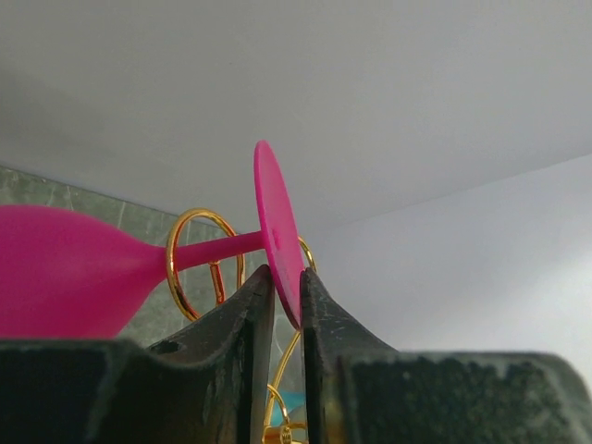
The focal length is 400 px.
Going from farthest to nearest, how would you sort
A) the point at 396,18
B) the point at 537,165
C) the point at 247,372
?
the point at 537,165, the point at 396,18, the point at 247,372

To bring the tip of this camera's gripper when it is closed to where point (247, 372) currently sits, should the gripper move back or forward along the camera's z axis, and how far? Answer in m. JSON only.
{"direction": "back", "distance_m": 0.065}

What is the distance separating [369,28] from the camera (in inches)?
14.33

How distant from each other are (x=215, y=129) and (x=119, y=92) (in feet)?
0.395

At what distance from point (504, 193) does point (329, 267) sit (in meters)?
0.436

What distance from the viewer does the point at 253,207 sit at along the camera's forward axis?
2.509 ft

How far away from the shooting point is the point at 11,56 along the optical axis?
32.4cm

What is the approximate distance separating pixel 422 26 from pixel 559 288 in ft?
2.207

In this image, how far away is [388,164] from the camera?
0.677 m

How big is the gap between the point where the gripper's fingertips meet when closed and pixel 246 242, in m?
0.022

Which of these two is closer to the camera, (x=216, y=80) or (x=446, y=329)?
(x=216, y=80)

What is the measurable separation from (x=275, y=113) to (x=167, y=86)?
128mm

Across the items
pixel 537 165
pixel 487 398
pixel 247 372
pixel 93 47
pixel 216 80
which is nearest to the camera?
pixel 487 398

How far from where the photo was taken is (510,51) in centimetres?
43.4

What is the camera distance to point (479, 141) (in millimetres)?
648

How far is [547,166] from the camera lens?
83.4 cm

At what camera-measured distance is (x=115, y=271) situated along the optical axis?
0.141m

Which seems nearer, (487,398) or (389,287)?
(487,398)

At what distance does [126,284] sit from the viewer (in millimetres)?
143

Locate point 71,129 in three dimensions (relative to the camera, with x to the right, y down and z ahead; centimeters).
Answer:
(-24.0, -10.0, 42.9)

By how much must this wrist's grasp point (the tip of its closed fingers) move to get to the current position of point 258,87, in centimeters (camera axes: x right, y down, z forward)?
(-3.6, -16.0, 27.1)

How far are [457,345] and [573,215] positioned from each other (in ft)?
1.186

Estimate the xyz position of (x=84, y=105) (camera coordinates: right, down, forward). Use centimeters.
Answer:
(-20.9, -11.5, 39.7)

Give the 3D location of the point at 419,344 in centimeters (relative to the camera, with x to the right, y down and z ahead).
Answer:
(27.8, 27.5, 88.8)

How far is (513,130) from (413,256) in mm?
376

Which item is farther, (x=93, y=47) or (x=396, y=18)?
(x=396, y=18)

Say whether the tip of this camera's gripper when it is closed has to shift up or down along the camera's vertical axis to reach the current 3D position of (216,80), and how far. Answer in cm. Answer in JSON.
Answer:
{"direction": "up", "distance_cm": 15.8}
